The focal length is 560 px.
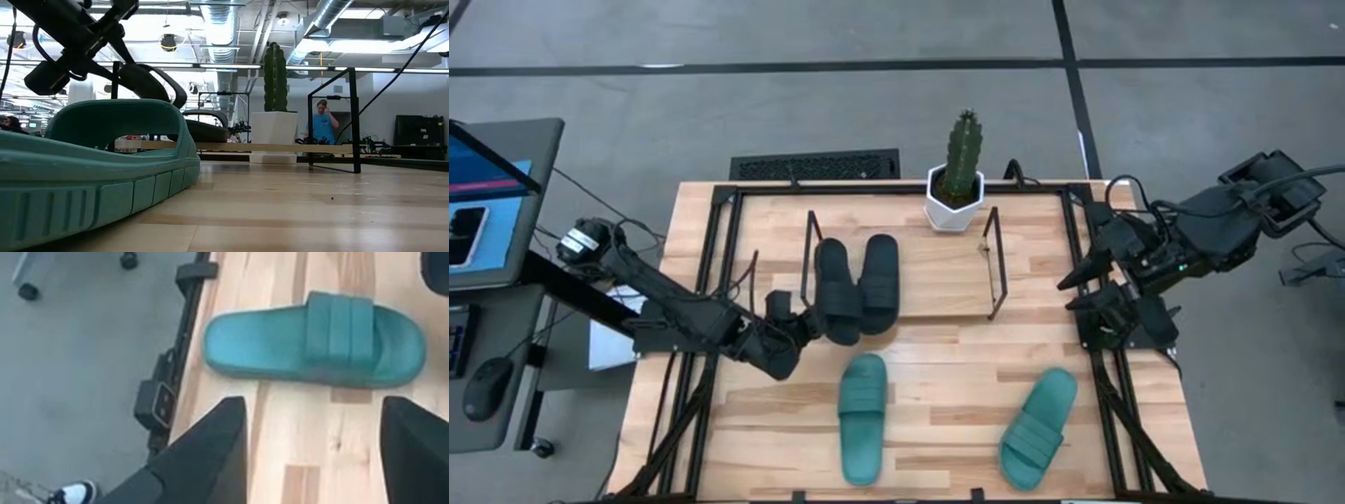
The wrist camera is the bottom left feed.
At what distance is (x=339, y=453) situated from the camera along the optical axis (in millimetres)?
597

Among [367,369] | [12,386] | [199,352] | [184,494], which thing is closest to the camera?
[184,494]

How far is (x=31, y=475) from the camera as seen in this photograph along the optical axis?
175.0cm

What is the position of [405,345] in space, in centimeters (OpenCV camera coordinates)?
(20.3, -3.7, 60.5)

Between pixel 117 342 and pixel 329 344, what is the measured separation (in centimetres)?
140.2

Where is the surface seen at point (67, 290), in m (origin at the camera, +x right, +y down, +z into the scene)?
(-0.584, -0.331, 2.090)

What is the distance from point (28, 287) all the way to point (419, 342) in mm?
1796

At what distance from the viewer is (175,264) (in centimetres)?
199.9

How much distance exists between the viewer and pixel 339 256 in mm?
722

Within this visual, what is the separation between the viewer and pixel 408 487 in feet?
0.296

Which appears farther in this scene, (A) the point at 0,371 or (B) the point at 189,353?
(A) the point at 0,371

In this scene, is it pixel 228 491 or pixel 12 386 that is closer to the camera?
pixel 228 491

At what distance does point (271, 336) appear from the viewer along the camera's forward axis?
660 millimetres

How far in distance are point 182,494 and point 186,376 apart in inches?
24.96

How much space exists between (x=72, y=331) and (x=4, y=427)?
388 mm

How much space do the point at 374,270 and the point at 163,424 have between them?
0.330 metres

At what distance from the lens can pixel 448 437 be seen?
0.083 meters

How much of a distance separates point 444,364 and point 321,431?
15.9 cm

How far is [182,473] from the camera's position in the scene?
7.3 cm

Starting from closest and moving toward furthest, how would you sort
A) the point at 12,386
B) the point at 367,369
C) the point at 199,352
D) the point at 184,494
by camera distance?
1. the point at 184,494
2. the point at 367,369
3. the point at 199,352
4. the point at 12,386

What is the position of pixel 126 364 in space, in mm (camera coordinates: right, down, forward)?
(-321, -49, 1855)

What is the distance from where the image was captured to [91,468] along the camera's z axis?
170.1 centimetres
